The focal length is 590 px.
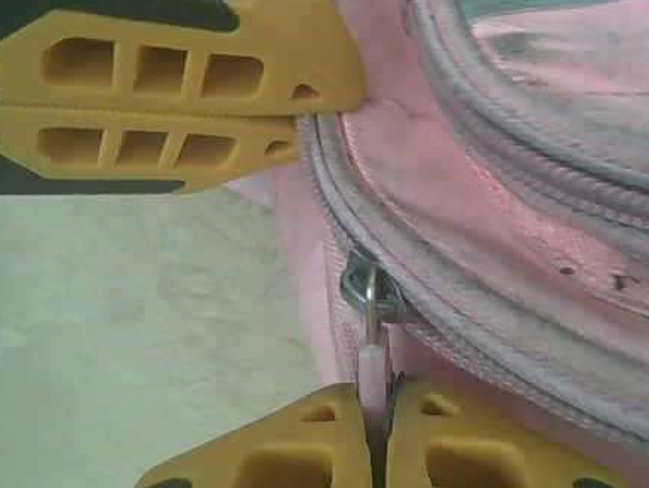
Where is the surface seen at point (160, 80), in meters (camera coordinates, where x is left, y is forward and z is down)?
(0.027, 0.097, -0.027)

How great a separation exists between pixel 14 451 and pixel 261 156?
0.199 m

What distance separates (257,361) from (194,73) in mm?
154

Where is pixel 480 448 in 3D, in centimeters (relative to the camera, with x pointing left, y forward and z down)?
(-1.9, 7.2, 2.5)

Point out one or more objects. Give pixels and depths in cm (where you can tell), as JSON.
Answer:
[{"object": "bag", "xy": [620, 146]}, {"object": "metal slider", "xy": [368, 291], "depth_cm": 9.2}]

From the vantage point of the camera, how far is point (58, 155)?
0.347 feet

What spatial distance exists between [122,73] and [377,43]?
6.1 centimetres

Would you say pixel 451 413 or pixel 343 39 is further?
pixel 343 39

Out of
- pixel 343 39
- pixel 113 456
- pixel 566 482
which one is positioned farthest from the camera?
pixel 113 456

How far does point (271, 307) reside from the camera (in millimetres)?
238

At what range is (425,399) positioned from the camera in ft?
0.279

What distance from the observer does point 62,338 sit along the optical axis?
0.266 meters

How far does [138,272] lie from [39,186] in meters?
0.163

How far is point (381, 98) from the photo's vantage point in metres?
0.117

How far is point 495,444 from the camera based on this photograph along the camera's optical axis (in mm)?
72

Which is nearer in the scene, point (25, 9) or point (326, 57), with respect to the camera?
point (25, 9)

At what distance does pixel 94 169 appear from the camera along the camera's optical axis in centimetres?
10.9

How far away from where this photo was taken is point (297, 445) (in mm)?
74
